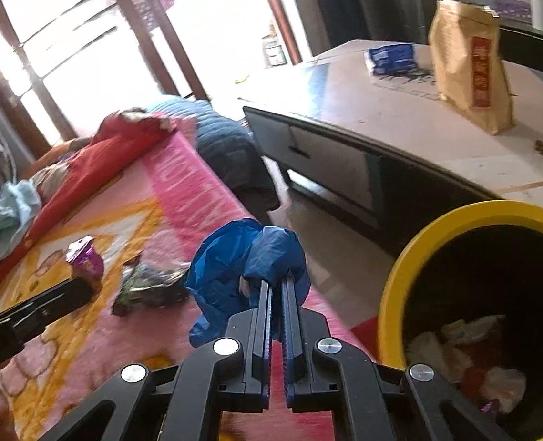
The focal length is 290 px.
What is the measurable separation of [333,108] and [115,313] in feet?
2.192

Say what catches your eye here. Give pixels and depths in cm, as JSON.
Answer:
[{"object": "crumpled blue plastic bag", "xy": [244, 265], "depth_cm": 13.3}, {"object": "brown paper bag", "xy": [473, 70], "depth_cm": 39.3}, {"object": "yellow trash bin", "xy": [392, 299], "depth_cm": 23.8}, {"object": "low table", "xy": [392, 127], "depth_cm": 56.5}]

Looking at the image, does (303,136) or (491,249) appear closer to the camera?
(491,249)

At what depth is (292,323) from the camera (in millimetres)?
91

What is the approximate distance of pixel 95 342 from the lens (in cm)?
24.7

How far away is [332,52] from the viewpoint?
3.588ft

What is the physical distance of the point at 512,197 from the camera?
34.0 centimetres

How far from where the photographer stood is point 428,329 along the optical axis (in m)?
0.334

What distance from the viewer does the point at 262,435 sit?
0.489ft

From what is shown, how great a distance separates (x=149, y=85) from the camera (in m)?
1.488

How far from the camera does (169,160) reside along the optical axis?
0.473 meters

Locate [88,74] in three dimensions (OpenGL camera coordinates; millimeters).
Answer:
(-1021, 812, -1258)

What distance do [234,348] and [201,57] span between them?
2631 millimetres

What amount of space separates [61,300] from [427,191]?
559 mm

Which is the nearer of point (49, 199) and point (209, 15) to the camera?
point (49, 199)

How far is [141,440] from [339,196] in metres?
0.853

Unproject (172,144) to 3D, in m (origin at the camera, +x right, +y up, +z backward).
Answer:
(-0.186, 0.143, -0.520)

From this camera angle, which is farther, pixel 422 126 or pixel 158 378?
pixel 422 126
